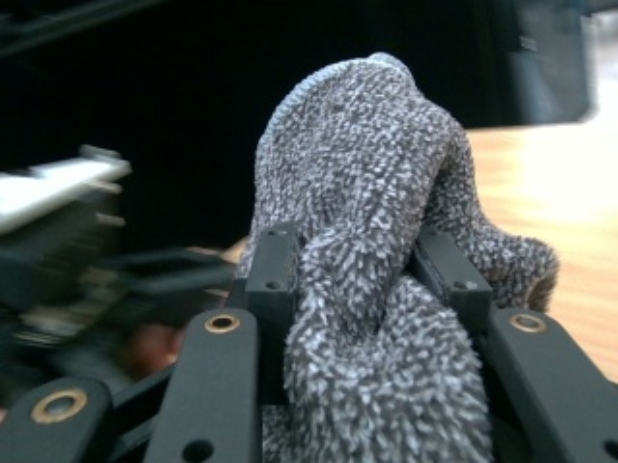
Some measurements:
**Question:** the spot at (x=294, y=64) further from lens than the spot at (x=470, y=342)
(Y/N)
**Answer:** Y.

**Question:** Which is nearest the camera out of the spot at (x=586, y=195) and the soft grey cloth at (x=371, y=193)?
**Answer:** The soft grey cloth at (x=371, y=193).

**Question:** Which is the closer of the two, the spot at (x=112, y=294) or the spot at (x=213, y=103)?
**Answer:** The spot at (x=112, y=294).

**Question:** What's the z-distance of the spot at (x=140, y=280) from the camera?
**Answer:** Roughly 20.7 cm.

**Question:** Guess how far the spot at (x=568, y=253) is from the lens.
**Answer:** Roughly 30.3 cm.

**Question:** Straight-line distance, the spot at (x=213, y=103) to the soft grey cloth at (x=371, y=193)?
**Answer:** Roughly 88.8 cm.

**Question:** Give the 3D distance separating the spot at (x=470, y=342) and the spot at (x=140, y=280).
**Answer:** Roughly 17.3 cm.

